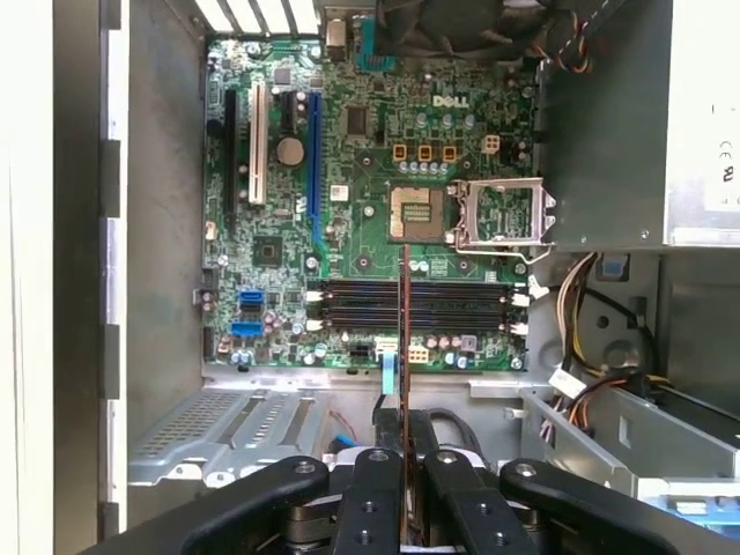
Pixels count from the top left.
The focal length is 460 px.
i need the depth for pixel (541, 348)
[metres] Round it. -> about 0.36 metres
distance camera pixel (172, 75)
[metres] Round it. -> about 0.29 metres
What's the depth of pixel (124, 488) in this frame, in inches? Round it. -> about 8 inches
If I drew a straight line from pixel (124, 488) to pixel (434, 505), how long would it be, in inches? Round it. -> about 6 inches
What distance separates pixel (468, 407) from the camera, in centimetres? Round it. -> about 36 centimetres
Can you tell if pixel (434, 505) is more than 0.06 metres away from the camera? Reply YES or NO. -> YES
